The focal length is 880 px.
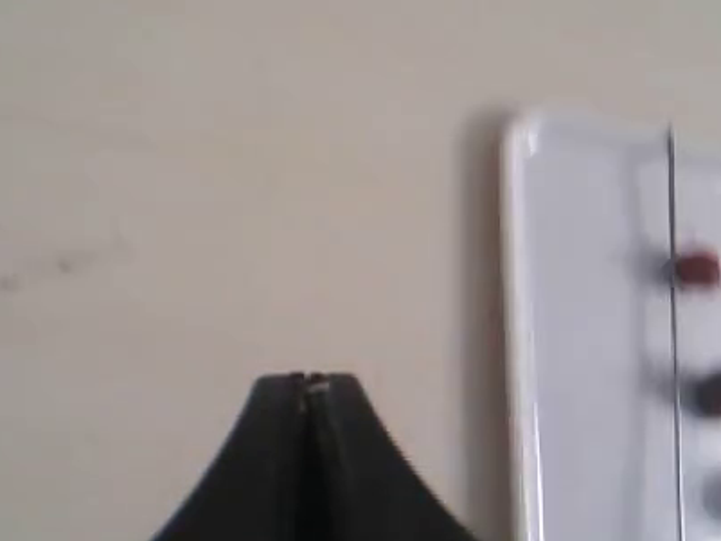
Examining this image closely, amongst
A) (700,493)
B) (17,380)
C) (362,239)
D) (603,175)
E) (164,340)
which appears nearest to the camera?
(17,380)

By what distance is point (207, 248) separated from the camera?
351 mm

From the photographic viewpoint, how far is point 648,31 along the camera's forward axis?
19.56 inches

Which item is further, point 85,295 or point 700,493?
point 700,493

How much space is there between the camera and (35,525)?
298mm

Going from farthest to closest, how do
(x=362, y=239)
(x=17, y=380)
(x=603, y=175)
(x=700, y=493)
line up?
(x=603, y=175)
(x=700, y=493)
(x=362, y=239)
(x=17, y=380)

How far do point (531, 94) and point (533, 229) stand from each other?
74 millimetres

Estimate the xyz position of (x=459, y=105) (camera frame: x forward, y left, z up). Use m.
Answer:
(0.427, -0.048, 0.080)

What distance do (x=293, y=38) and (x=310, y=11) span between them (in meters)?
0.02

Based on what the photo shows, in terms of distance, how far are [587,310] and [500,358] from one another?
0.05 meters

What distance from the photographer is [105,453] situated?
12.35 inches

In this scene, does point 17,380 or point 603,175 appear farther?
point 603,175

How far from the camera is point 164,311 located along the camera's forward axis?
337 millimetres

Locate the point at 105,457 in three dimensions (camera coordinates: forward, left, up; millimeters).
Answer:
(313, 90, -66)

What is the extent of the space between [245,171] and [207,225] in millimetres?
31

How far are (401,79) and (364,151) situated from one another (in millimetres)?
47

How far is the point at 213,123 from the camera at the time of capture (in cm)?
36.9

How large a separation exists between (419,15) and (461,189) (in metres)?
0.09

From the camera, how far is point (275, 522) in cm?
8.2

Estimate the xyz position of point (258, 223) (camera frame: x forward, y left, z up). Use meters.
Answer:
(0.364, 0.042, 0.019)

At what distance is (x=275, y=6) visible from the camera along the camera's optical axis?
40.2 cm

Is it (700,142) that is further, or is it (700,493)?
(700,142)

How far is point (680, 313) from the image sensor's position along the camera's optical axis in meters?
0.44
